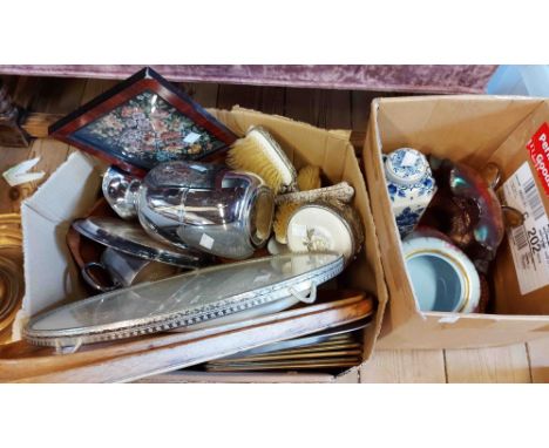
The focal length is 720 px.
By my estimate, the cardboard box at x=85, y=191 is 112.9 centimeters from the camera.
The range from the camera to the framed picture at x=143, y=126 is 105.6 centimeters.
Measured across, the cardboard box at x=85, y=191 comes to 51.0 centimeters.
Between the ceramic bowl at x=441, y=275 and the silver plated tray at x=185, y=299, the lens is nearest to the silver plated tray.
Seen from the camera, the blue and white porcelain vase lies at a depth of 99.8 centimeters.
The estimate for the length of the framed picture at x=143, y=126 is 26.7 centimeters.
